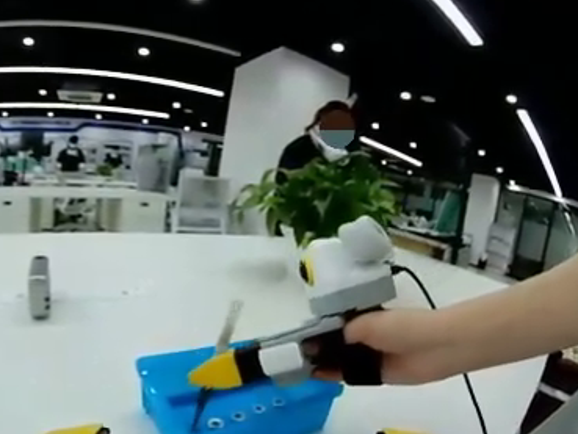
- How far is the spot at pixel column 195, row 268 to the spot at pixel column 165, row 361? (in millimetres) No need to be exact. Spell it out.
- Five hundred four millimetres.
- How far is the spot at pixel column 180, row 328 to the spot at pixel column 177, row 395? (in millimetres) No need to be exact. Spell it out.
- One hundred seventy-three millimetres.
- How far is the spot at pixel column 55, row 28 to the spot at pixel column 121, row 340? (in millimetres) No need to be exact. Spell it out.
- Four thousand one hundred fifty-one millimetres.
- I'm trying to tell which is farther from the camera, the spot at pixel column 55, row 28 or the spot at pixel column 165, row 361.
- The spot at pixel column 55, row 28.
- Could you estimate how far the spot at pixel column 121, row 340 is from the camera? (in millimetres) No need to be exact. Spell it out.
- Three hundred seventy-two millimetres.
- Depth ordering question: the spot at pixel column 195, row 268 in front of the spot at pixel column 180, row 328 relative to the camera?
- No.
